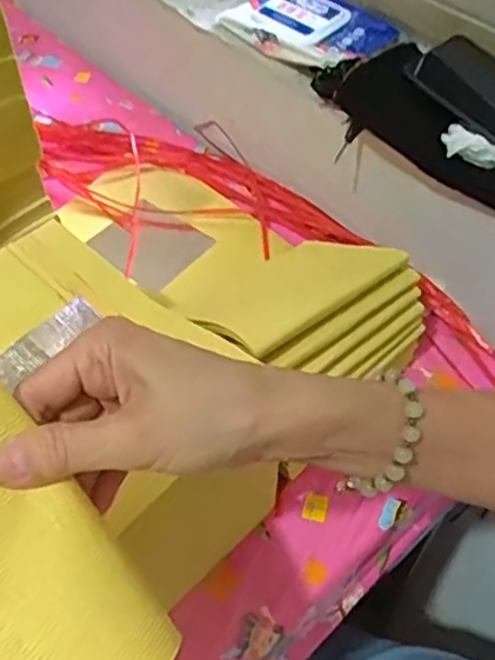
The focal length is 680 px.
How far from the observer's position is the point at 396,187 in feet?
1.903

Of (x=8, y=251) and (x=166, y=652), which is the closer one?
(x=166, y=652)

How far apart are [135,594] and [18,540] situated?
0.051 m

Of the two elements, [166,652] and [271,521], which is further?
[271,521]

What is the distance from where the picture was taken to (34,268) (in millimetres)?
478

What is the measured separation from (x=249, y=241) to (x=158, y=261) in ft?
0.318

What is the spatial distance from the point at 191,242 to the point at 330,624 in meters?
0.377

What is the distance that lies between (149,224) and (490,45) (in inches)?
14.05

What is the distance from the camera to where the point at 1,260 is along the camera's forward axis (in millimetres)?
477

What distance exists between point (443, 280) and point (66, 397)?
401mm

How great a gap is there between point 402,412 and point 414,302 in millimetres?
234

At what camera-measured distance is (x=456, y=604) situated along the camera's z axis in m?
0.851

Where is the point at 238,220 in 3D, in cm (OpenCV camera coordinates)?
(-1.0, -11.1, 68.6)

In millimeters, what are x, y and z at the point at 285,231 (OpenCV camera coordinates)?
(38, -99, 678)

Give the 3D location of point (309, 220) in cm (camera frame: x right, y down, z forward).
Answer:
(6.2, -10.9, 67.2)

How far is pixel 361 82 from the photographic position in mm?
544

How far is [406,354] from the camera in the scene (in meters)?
0.565

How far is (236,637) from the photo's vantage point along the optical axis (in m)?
0.458

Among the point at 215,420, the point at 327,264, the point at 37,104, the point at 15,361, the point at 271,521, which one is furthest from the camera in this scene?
the point at 37,104

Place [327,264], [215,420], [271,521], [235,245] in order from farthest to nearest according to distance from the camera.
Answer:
[235,245], [327,264], [271,521], [215,420]

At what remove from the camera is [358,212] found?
63.3 centimetres

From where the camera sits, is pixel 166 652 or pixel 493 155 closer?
pixel 166 652

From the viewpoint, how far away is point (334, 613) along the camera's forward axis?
51.4 cm
